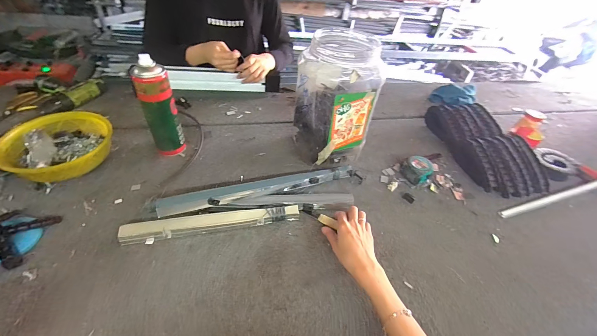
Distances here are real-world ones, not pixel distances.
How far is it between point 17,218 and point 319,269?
1.709 ft

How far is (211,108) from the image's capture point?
0.80 metres

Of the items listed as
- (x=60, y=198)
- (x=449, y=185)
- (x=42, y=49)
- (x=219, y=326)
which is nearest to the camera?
(x=219, y=326)

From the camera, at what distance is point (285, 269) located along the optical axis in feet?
1.48

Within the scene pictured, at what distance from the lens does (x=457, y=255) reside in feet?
1.64

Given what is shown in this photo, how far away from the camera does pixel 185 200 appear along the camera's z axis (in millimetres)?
488

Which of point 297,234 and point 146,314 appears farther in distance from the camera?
point 297,234

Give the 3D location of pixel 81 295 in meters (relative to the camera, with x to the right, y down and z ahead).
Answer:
(-0.328, 0.193, 0.397)

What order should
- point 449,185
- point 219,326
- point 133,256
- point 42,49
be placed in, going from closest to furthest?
point 219,326, point 133,256, point 449,185, point 42,49

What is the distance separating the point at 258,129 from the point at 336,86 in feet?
0.79

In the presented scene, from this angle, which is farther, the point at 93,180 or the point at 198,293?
the point at 93,180

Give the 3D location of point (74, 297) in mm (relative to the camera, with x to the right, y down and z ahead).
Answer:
(-336, 195, 394)

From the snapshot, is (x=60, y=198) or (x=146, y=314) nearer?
(x=146, y=314)

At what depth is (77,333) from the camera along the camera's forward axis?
1.184 ft

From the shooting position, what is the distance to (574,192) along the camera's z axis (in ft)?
1.99

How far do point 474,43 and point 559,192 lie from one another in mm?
1602

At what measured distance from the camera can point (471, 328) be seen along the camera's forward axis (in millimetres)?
416

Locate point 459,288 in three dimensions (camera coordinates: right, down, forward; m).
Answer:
(0.279, 0.208, 0.454)

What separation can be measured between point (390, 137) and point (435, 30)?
5.318 feet

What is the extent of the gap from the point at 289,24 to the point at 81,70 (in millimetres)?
1250

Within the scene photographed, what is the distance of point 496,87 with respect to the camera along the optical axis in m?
1.05

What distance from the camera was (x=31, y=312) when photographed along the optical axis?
0.38 meters

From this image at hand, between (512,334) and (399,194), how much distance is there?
0.29 meters
